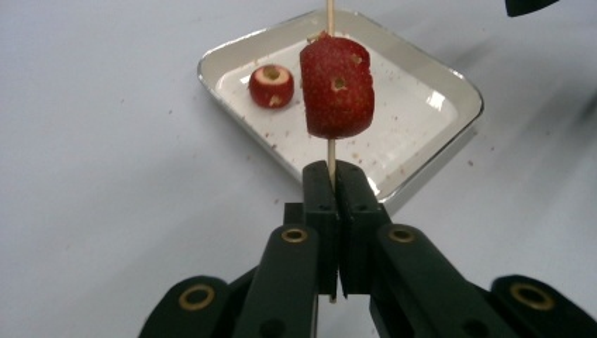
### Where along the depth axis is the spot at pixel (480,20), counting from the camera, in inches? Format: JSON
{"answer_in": 12.2}

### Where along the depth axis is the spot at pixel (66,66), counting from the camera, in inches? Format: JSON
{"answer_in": 8.2}

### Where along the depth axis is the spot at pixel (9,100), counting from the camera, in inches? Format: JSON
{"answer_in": 7.3}

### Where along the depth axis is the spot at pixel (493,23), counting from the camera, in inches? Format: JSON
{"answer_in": 12.2}

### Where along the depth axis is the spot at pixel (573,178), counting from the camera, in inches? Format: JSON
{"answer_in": 7.7}

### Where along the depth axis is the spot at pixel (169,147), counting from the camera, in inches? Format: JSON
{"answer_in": 7.0}

